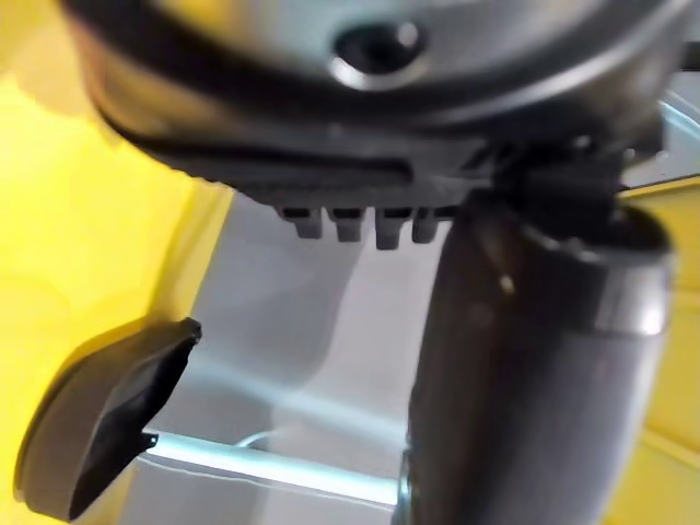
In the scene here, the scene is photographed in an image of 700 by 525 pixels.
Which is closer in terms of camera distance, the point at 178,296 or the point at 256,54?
the point at 256,54

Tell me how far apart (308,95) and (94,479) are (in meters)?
0.34

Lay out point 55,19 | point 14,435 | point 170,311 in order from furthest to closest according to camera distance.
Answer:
point 170,311, point 14,435, point 55,19

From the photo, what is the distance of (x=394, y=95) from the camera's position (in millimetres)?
43

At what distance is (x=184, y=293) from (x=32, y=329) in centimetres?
28.7

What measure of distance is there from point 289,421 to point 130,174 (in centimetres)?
62.7

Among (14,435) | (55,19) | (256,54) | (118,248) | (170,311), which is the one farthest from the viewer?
(170,311)

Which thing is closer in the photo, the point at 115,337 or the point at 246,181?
the point at 246,181

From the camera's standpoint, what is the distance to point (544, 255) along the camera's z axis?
43 millimetres

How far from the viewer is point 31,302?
0.17 metres

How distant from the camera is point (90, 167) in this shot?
7.61 inches

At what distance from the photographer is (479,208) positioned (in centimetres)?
5.3

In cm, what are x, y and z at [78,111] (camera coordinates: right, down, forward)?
(-15.0, -8.9, 17.1)

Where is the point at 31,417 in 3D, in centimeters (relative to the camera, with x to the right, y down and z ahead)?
(-21.3, 8.8, 20.6)

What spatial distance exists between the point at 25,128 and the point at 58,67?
0.03m

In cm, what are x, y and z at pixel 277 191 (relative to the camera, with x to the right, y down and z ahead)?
(-1.8, -1.8, 6.7)

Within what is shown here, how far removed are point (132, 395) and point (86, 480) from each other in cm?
7.2

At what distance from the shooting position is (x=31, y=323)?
0.594 ft

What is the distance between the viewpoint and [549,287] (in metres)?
0.04

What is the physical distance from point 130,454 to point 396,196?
0.36 m

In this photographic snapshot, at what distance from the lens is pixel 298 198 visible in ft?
0.23

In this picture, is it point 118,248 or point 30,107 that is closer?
point 30,107

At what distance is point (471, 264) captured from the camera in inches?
2.08
